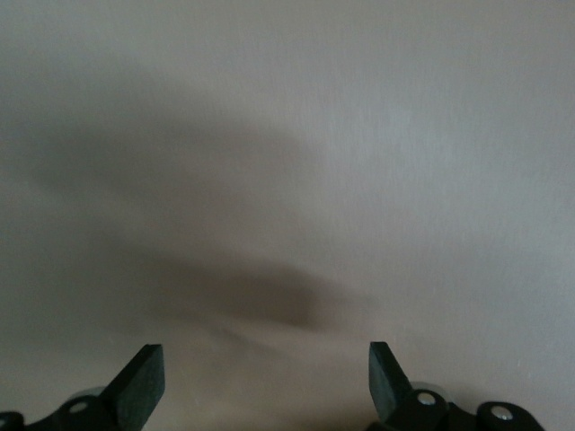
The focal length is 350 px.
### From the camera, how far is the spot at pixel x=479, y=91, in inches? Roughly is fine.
The depth is 7in.

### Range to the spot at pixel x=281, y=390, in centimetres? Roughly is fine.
That's 20cm.

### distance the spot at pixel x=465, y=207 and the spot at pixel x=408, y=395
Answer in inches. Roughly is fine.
My estimate is 4in.

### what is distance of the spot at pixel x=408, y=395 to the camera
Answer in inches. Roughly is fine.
4in.

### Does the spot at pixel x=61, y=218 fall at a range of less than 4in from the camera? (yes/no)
No.

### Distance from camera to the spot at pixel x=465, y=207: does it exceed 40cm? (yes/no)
No.

